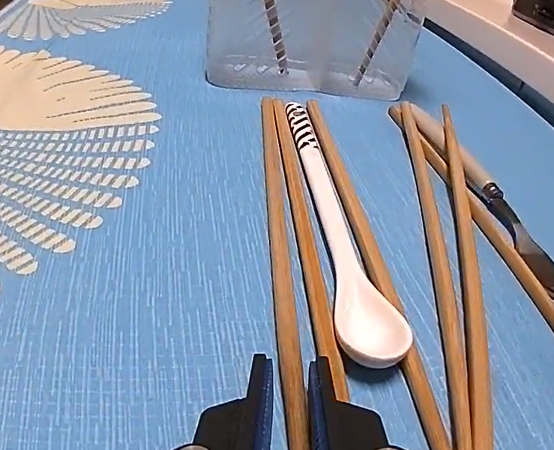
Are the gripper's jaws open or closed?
Open, with a gap between them
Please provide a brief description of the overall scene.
Several long, thin brown sticks and other eating utensils are laid out on a blue surface decorated with pale fan-shaped patterns. A clear container stands behind them, and the dark jaws of a gripper are visible at the bottom of the view.
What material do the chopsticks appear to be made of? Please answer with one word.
Wood
Could you estimate how far the white spoon at (351, 277) is from the camera (cm)? Number only.
15.6
